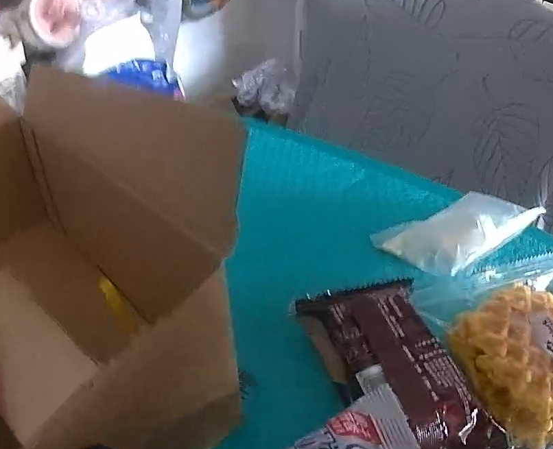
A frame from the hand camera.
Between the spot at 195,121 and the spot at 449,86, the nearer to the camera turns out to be the spot at 195,121.
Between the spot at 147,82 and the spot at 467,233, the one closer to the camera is the spot at 467,233.
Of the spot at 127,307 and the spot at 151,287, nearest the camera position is the spot at 151,287.
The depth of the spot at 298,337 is 7.9 inches.
